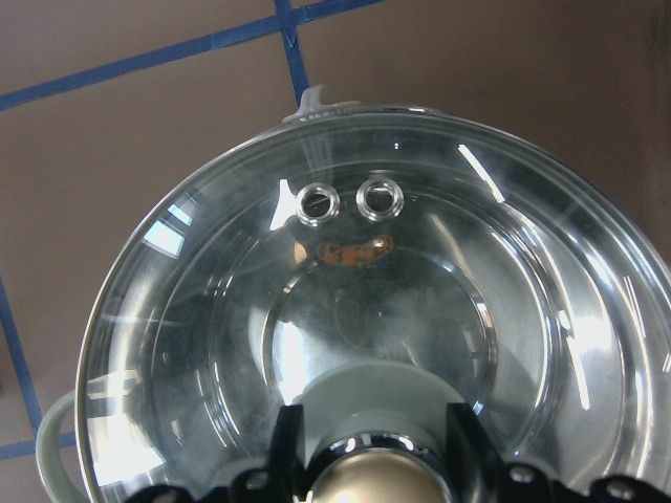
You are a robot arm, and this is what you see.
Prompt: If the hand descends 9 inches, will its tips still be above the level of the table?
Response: No

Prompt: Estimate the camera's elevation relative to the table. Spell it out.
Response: Thirteen inches

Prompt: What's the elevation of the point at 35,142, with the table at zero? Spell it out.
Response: Zero inches

